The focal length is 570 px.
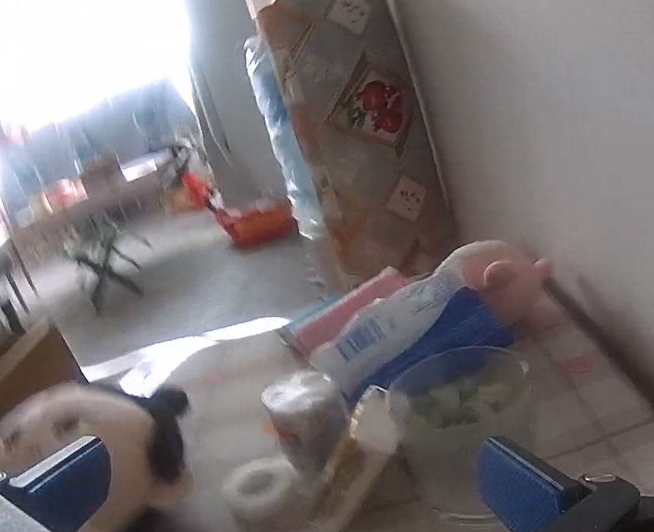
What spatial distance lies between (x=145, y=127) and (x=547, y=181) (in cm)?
373.5

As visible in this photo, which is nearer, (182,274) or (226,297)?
(226,297)

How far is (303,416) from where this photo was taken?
33.6cm

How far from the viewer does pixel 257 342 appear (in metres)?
0.578

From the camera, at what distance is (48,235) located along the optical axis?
2560 mm

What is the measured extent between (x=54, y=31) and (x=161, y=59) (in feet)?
2.548

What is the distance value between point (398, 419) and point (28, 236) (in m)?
2.682

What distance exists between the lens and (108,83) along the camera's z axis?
362.0 centimetres

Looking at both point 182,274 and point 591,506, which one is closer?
point 591,506

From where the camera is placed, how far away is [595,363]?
374 mm

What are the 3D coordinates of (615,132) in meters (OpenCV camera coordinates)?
(0.183, -0.087, 0.327)

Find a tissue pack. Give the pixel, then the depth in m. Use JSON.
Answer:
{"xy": [416, 327], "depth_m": 0.380}

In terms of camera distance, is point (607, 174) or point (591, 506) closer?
point (591, 506)

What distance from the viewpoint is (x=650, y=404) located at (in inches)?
12.58

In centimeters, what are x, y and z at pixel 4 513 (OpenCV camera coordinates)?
(-4.5, 3.4, 6.6)

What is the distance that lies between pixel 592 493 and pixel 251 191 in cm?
266.7

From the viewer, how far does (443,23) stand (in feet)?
2.065

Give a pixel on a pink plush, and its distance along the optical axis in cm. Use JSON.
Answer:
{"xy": [493, 273], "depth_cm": 41.7}

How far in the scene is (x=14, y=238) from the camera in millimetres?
2551
